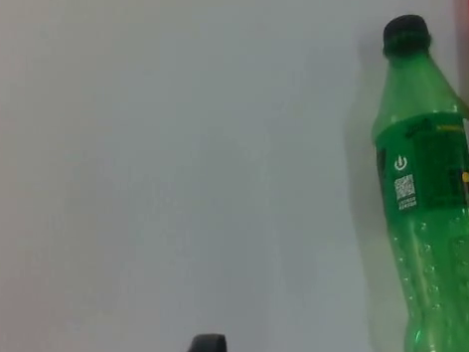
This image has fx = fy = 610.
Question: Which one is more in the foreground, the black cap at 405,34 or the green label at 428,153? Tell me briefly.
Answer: The green label, it seems.

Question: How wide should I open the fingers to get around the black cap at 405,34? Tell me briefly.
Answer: About 2.9 centimetres.

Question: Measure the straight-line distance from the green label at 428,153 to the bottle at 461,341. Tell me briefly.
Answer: Somewhere around 10.5 centimetres.

